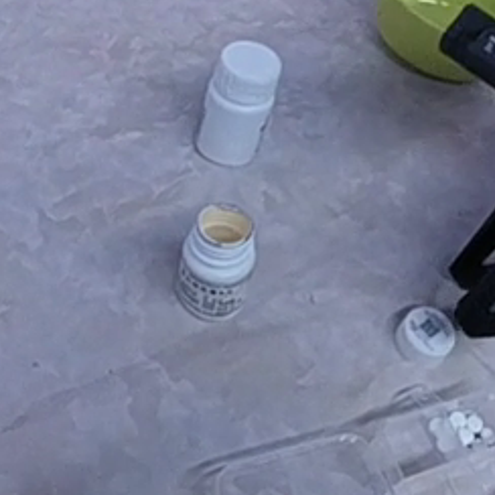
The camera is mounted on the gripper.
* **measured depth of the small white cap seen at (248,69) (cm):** 31.2
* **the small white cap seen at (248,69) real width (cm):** 2.8
